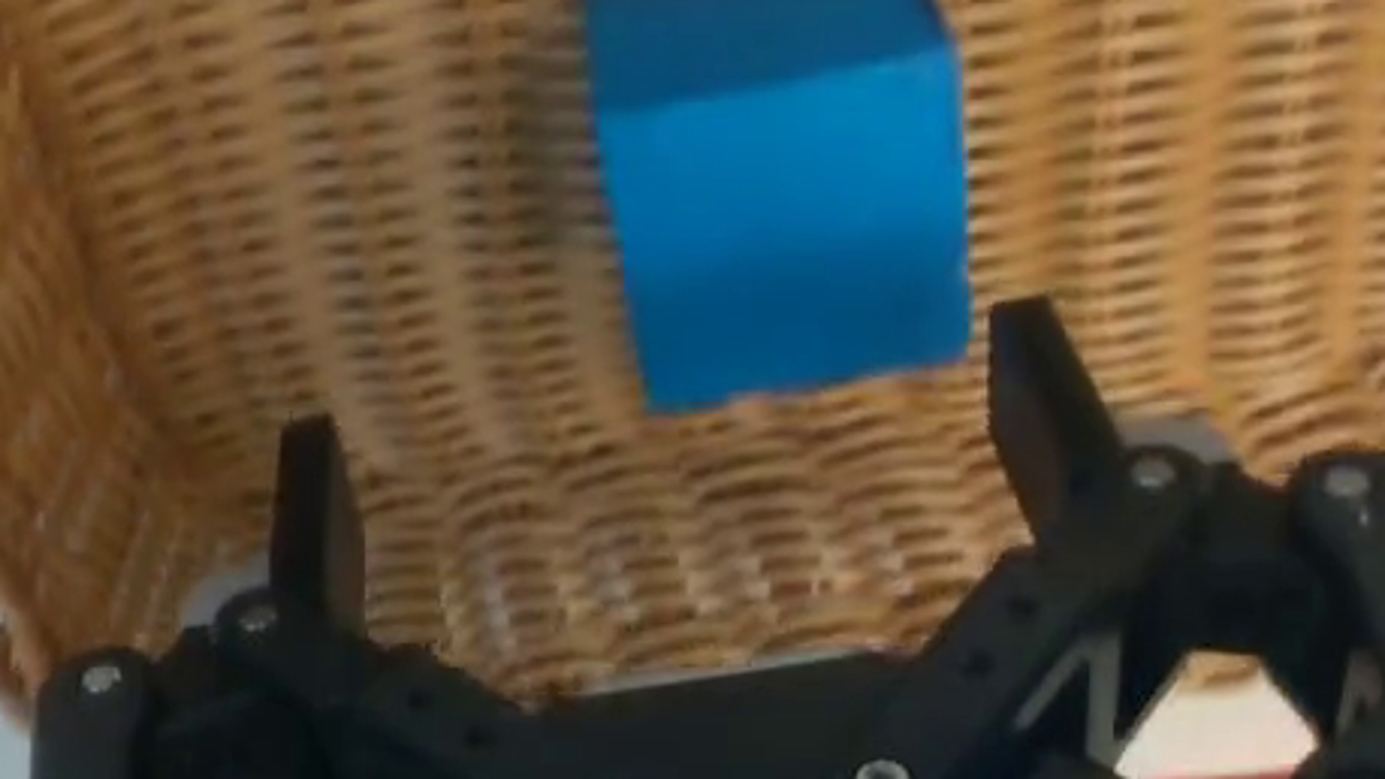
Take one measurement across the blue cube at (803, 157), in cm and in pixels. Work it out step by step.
Physical size ≈ 4.9 cm
Opposite edges: (606, 193), (960, 129)
Size in pixels = sqrt((960 - 606)^2 + (193 - 129)^2) = 360 px
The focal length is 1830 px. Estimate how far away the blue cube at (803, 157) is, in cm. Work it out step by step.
Distance = focal length * physical size / size in pixels = 1830 * 4.9 / 360 = 24.9 cm
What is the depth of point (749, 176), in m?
0.261
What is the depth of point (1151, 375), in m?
0.344
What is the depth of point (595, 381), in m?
0.349
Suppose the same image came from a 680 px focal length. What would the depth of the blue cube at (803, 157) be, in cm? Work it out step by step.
Distance = focal length * physical size / size in pixels = 680 * 4.9 / 360 = 9.3 cm
